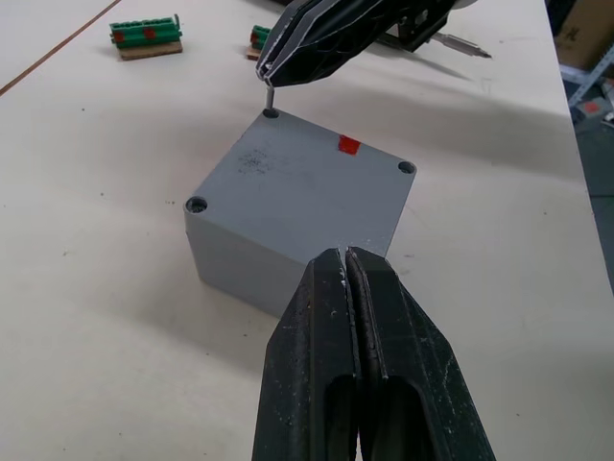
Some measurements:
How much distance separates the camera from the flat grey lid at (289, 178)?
0.150m

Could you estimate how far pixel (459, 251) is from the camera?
0.207m

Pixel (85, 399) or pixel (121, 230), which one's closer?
Pixel (85, 399)

